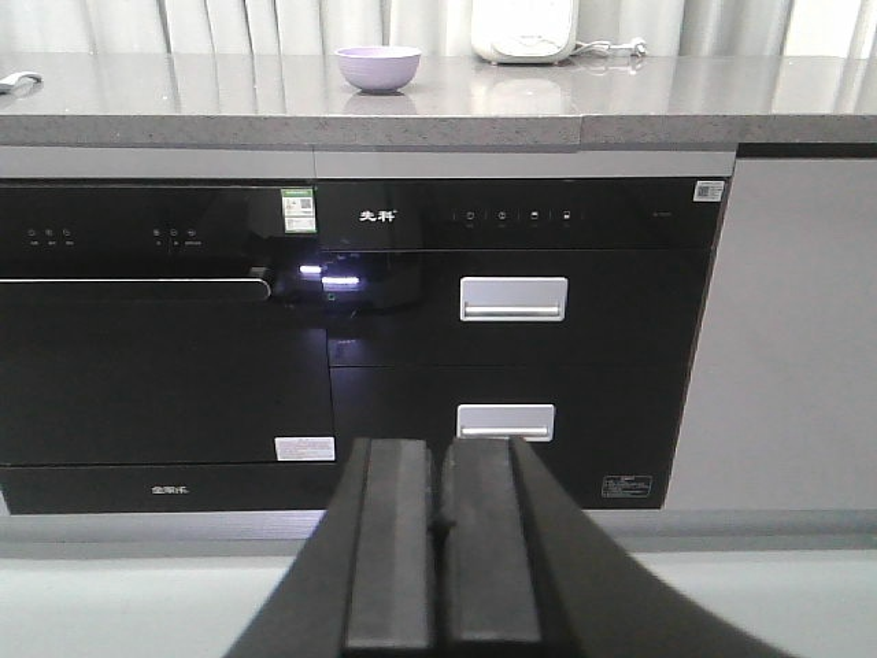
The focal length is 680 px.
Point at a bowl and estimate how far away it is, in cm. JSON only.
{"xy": [378, 69], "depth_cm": 100.5}
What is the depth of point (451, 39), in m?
1.461
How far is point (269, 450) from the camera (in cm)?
116.6
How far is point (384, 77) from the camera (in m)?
1.014
